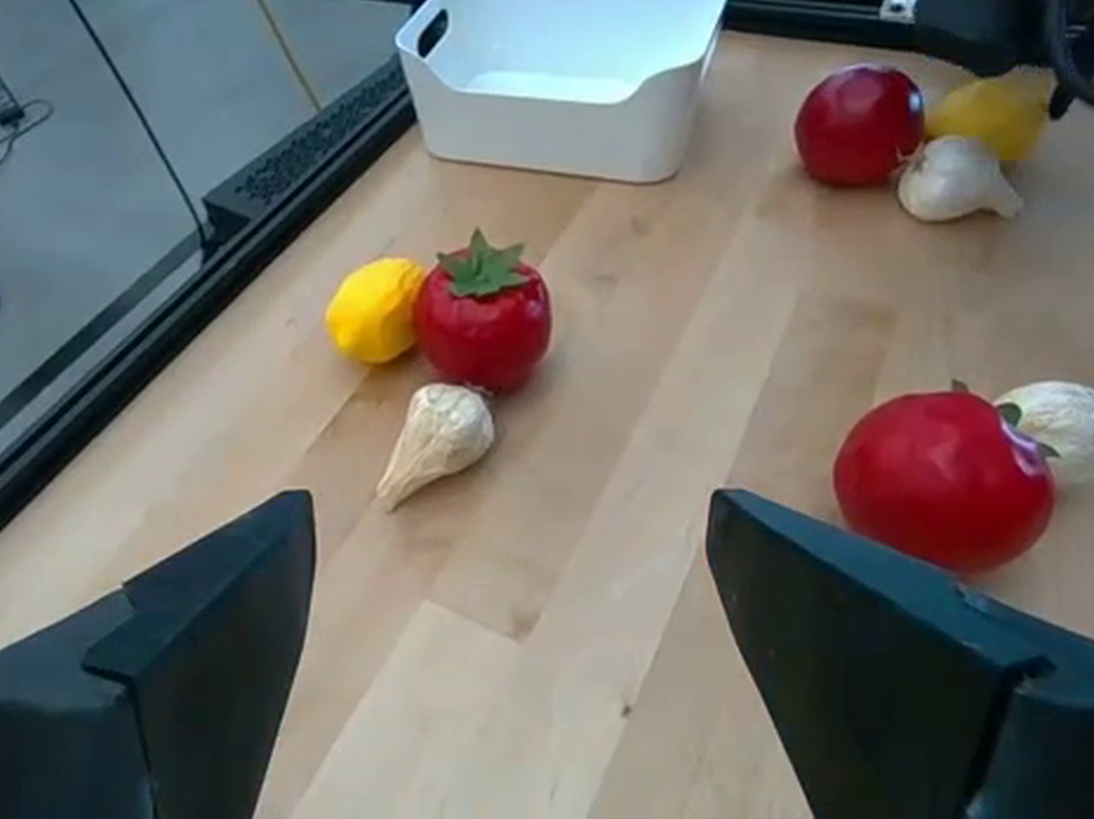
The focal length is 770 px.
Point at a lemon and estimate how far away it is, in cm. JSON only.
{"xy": [370, 311], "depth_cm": 38.6}
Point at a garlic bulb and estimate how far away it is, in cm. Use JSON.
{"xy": [443, 443], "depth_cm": 33.9}
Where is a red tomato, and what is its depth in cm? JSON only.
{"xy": [939, 474], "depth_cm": 26.6}
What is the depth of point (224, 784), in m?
0.076
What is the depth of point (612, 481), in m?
0.349
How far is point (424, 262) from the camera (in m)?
0.469
